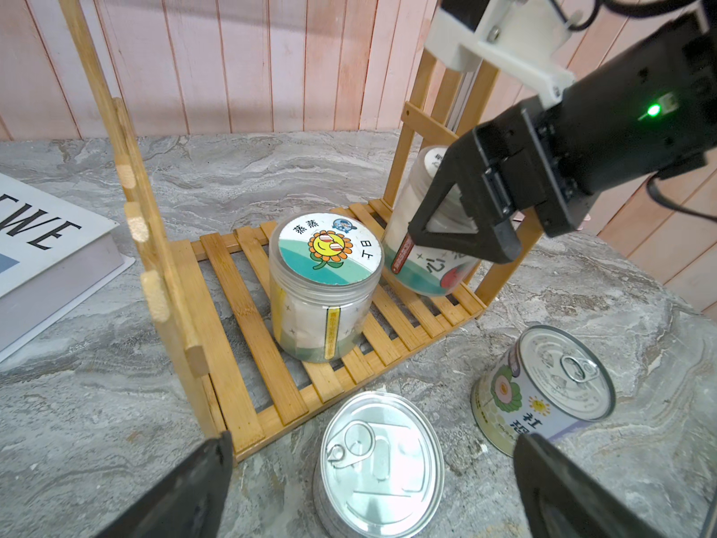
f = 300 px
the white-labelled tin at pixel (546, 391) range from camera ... 21.0 centimetres
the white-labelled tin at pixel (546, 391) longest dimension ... 10.5 centimetres
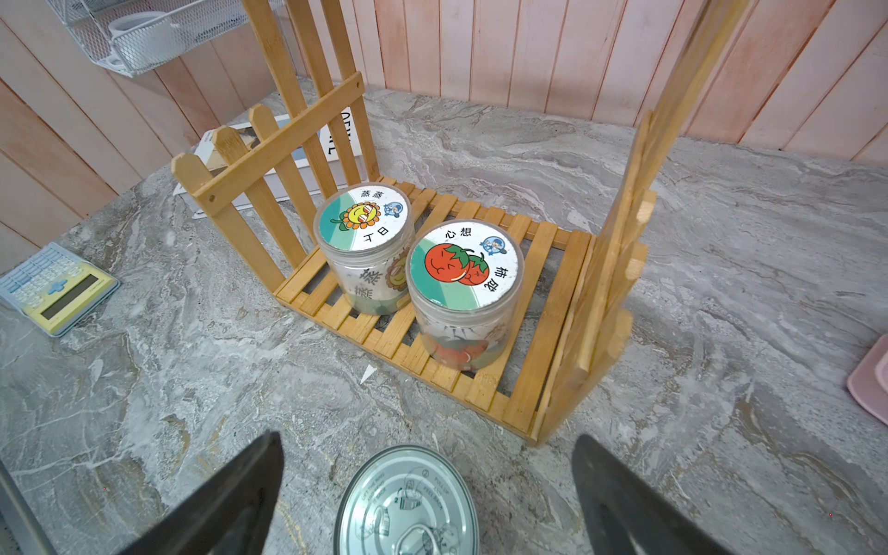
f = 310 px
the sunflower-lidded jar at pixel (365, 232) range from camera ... 24.8 centimetres
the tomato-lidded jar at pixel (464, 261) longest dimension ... 11.2 centimetres
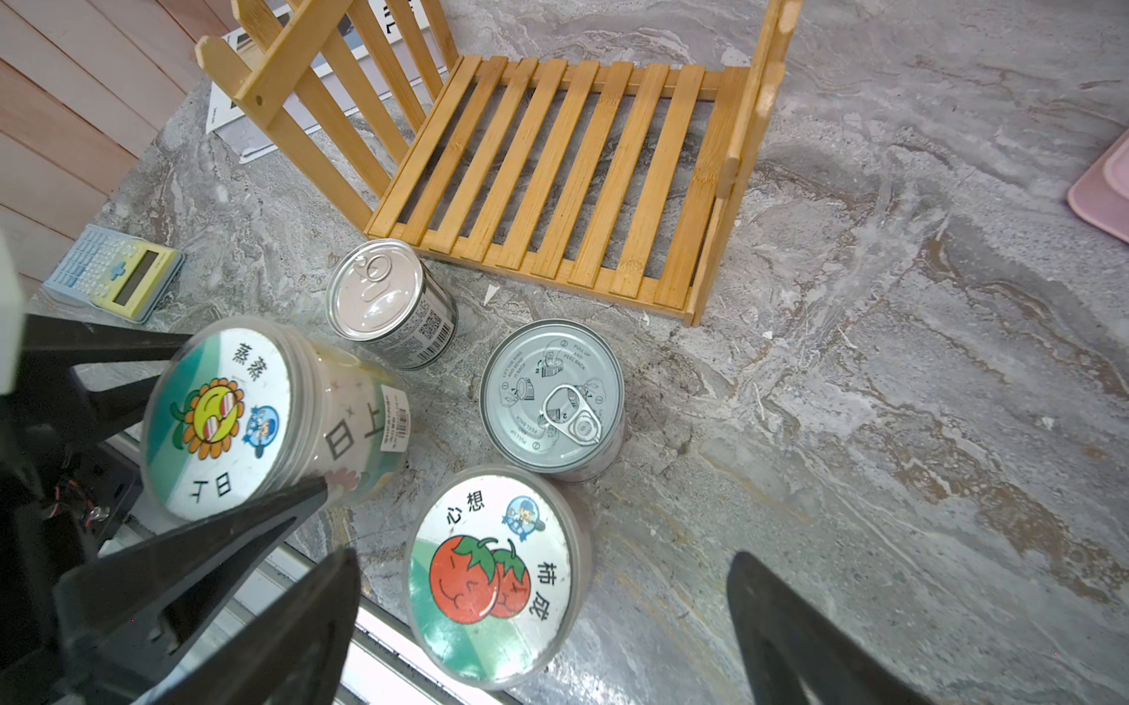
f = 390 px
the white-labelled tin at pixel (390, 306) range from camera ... 27.2 centimetres
